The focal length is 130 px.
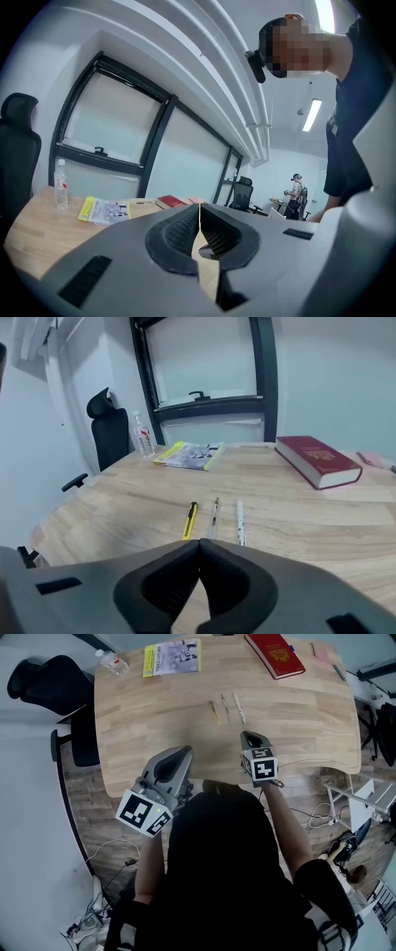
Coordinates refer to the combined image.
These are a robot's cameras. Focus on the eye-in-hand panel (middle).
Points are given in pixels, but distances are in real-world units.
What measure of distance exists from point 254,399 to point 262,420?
15.4 cm

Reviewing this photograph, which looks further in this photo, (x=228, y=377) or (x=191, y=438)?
(x=191, y=438)

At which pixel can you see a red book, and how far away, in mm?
[319, 461], 291 mm

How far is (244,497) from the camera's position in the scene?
12.45 inches

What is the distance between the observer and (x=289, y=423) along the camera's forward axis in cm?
77.8

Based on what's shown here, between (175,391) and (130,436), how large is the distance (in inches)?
20.08

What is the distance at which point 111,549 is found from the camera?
9.44 inches

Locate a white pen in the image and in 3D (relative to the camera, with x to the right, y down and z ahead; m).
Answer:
(239,522), at (0.081, 0.094, 0.251)

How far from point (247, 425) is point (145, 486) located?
80.6 centimetres

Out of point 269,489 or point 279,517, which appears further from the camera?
point 269,489

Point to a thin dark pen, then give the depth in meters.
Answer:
[214,513], 0.285 meters

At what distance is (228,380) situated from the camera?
2.582ft

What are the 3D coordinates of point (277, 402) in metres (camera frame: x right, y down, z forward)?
(0.467, -0.434, 0.665)

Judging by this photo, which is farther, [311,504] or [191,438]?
[191,438]

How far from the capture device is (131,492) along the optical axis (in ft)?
1.36

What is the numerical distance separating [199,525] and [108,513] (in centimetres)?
27.0

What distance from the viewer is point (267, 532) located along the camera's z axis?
8.78 inches

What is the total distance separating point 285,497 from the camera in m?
0.28

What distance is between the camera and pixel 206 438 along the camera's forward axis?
3.598 feet

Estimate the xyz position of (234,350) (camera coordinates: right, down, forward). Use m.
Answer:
(0.232, -0.797, 0.649)

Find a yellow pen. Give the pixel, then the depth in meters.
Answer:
(190, 519), 0.285 meters
